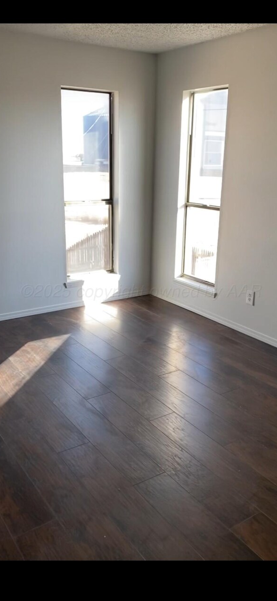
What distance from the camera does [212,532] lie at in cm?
191

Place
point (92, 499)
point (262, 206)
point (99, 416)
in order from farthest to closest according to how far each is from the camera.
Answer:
point (262, 206)
point (99, 416)
point (92, 499)

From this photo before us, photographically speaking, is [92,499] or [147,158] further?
[147,158]

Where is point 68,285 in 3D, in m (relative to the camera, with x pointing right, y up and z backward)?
(-0.68, 0.14, -4.59)

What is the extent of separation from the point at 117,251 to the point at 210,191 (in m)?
1.15

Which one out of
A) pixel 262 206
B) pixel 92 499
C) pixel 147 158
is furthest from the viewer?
pixel 147 158

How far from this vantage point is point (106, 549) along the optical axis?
1.82 metres

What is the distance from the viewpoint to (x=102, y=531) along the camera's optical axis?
6.26ft

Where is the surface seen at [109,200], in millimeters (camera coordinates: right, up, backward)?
(-296, 1005, -4730)

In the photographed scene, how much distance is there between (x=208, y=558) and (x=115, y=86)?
13.0ft

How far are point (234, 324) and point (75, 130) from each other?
2289 mm

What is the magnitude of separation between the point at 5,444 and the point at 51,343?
1.37 m

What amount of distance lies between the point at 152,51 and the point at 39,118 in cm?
131

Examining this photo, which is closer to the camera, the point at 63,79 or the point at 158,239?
the point at 63,79

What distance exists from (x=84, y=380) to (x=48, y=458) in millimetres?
848

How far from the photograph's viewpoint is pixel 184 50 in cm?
419

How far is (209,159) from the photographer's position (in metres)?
4.25

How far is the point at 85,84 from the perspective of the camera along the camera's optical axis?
165 inches

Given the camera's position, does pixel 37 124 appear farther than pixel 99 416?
Yes

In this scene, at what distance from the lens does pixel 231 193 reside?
3957 mm

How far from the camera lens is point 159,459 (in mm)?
2366

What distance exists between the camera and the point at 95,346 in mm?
3753

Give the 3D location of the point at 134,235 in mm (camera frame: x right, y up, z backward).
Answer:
(-42, 680, -4918)
